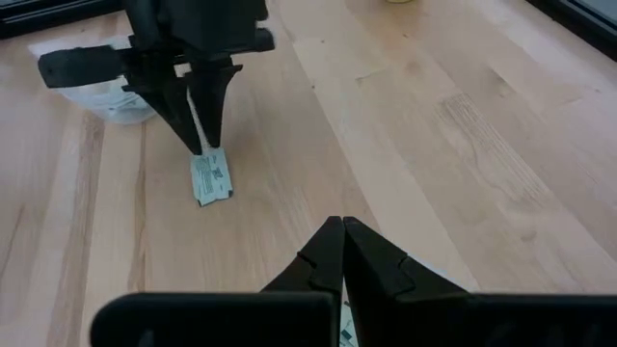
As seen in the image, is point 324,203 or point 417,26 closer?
point 324,203

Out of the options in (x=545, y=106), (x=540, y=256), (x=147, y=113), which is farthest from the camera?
(x=147, y=113)

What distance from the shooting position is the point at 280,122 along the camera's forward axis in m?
0.315

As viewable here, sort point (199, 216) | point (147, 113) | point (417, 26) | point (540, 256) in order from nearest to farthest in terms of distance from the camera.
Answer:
point (540, 256) → point (199, 216) → point (147, 113) → point (417, 26)

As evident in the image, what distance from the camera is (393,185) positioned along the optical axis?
0.261 m

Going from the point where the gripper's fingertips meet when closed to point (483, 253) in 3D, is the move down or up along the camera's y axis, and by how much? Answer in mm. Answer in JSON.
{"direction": "down", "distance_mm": 38}

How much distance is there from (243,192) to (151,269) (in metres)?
0.093

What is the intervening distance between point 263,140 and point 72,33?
1.287 ft

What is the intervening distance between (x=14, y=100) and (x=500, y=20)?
1.974ft

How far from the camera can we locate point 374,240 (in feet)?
0.278

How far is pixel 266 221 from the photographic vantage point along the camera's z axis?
0.255 metres

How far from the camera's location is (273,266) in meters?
0.233

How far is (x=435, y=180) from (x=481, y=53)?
0.182 metres

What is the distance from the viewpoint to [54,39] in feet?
1.506

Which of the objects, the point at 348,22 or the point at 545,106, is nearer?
the point at 545,106

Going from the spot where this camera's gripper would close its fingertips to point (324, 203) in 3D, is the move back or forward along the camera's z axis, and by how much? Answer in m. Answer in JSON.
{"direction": "forward", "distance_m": 0.149}

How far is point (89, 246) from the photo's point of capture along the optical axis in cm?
25.9

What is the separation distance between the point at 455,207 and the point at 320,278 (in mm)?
212

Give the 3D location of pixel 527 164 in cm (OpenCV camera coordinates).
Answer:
(18.2, -0.9, 25.8)

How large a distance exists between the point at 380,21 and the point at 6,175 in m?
0.451

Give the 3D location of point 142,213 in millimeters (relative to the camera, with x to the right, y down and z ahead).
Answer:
(-147, 34, 272)

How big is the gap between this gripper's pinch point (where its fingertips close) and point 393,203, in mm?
154

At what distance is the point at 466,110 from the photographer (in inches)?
11.72

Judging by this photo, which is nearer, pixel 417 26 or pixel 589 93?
pixel 589 93

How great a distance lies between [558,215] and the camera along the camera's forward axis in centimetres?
23.1

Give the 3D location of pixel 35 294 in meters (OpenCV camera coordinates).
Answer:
(-0.214, 0.093, 0.240)

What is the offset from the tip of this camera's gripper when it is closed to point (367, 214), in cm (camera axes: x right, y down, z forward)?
(3.6, 1.3, 14.0)
